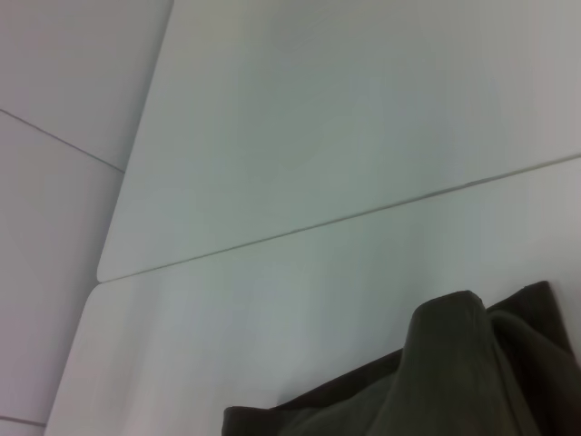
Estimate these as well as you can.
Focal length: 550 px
The photo places the spot at pixel x=514, y=116 at a depth of 0.394 m.
Of the pair the table @ x=318, y=227 and the spot at pixel x=154, y=230, the one farther out is the spot at pixel x=154, y=230.
Comparing the spot at pixel x=129, y=279 and the spot at pixel x=119, y=152, the more distant object is the spot at pixel x=119, y=152.
The spot at pixel x=212, y=282 has a depth from the camera of 0.592 m.
